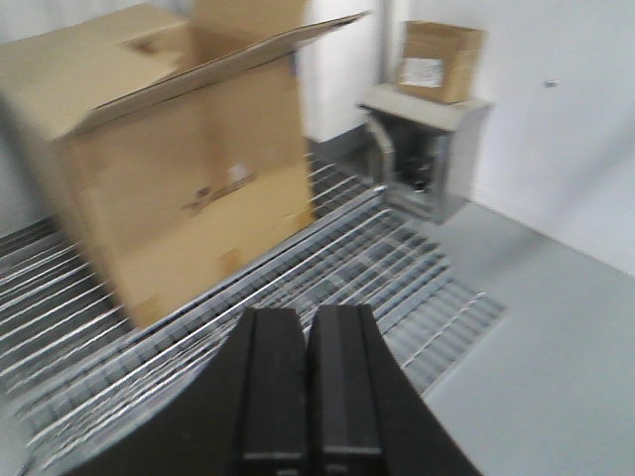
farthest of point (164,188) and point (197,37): point (197,37)
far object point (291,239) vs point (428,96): point (428,96)
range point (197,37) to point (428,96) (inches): 25.9
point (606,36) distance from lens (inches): 44.4
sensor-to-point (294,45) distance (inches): 34.6
